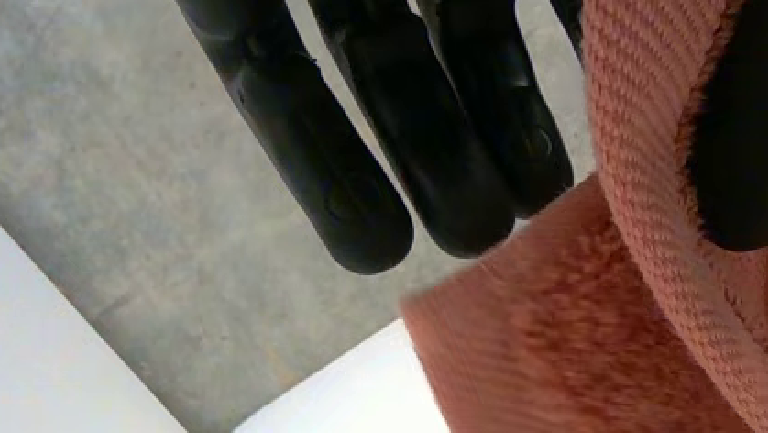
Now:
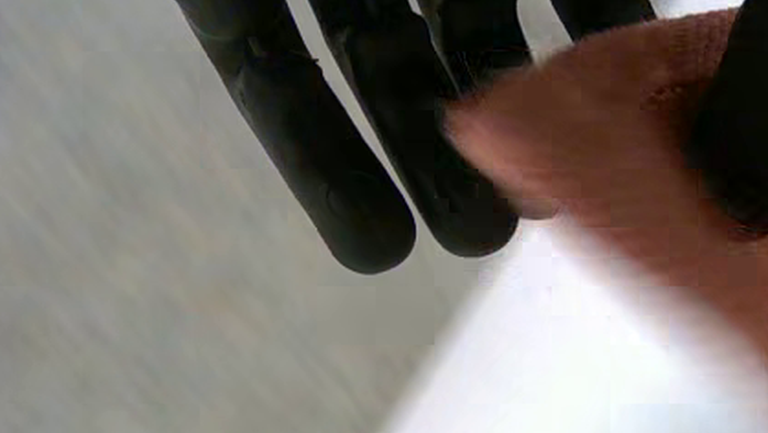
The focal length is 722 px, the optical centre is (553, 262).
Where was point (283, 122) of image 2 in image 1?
on the gripper
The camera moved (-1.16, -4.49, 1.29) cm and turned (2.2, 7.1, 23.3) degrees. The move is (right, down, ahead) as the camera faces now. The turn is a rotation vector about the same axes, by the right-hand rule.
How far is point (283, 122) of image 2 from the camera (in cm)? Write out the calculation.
Match in image 1: it moves with the camera, so can't triangulate
Depth by eye ≈ 11.7 cm
